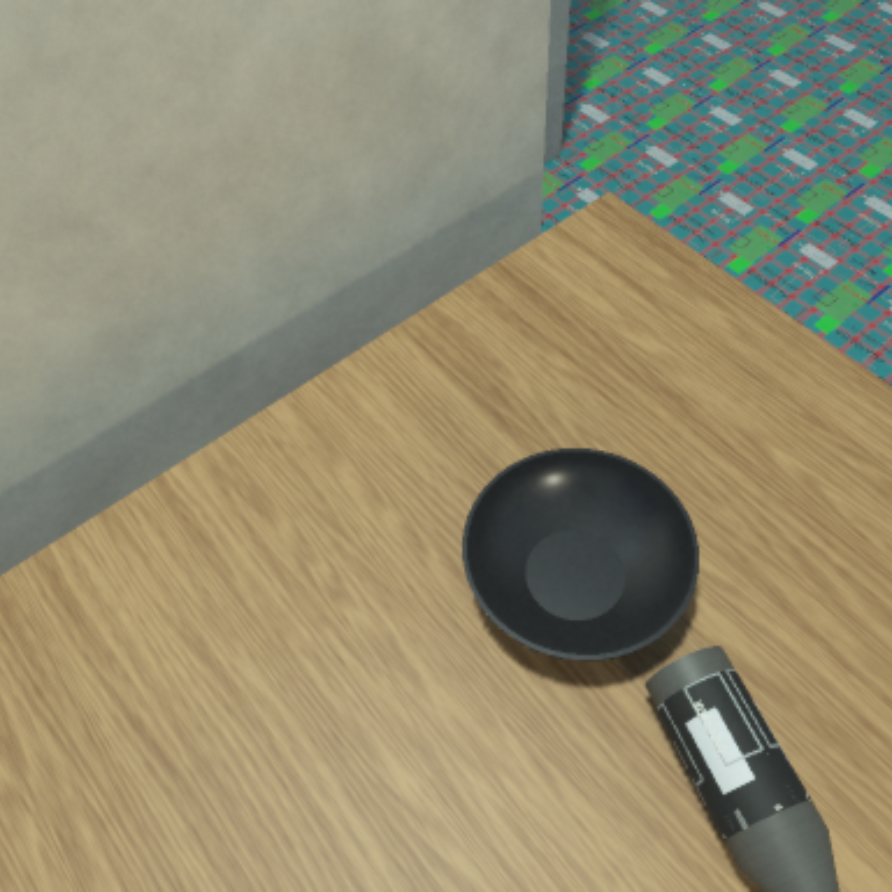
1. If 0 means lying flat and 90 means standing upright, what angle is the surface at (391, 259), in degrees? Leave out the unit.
90
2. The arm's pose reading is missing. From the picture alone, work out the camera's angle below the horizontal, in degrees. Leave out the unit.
56
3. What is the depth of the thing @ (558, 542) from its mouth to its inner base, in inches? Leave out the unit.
1.5
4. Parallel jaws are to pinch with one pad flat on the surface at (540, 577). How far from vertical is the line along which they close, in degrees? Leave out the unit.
1
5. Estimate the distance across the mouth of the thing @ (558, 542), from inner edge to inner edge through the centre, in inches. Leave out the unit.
5.4
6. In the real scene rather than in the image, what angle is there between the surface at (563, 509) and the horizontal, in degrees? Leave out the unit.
34
